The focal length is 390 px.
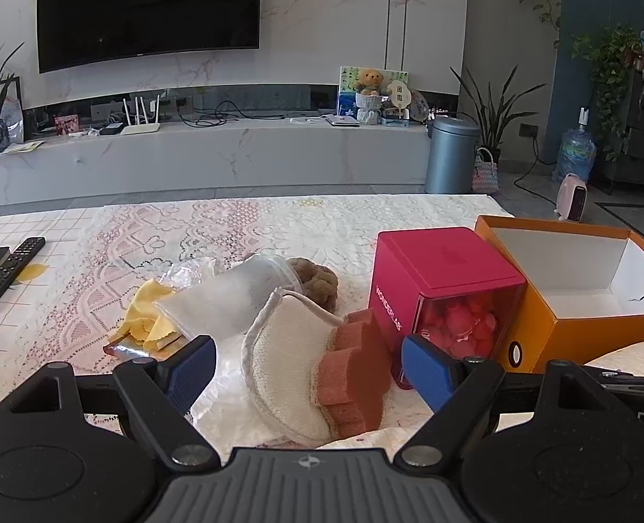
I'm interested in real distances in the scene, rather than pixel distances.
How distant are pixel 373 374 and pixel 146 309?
0.238 m

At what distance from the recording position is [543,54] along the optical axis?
1988mm

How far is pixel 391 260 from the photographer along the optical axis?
0.369m

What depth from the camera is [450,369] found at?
0.341ft

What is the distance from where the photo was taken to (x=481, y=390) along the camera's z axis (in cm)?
8.4

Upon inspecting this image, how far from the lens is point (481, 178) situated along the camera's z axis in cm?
194.9

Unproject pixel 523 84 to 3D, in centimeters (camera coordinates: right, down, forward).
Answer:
(130.1, -112.0, 209.2)

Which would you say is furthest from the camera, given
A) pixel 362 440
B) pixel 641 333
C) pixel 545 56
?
pixel 545 56

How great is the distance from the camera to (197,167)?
5.855 feet

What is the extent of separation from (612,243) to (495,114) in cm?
198.7

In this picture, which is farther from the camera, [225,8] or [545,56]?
[545,56]

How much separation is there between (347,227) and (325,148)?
1.300 meters

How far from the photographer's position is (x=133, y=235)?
0.601 metres

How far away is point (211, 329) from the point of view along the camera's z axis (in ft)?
1.111

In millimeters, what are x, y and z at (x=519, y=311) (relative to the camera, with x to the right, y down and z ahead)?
(193, 50, 346)

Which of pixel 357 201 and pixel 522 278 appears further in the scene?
pixel 357 201

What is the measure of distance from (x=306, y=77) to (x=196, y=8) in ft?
2.256
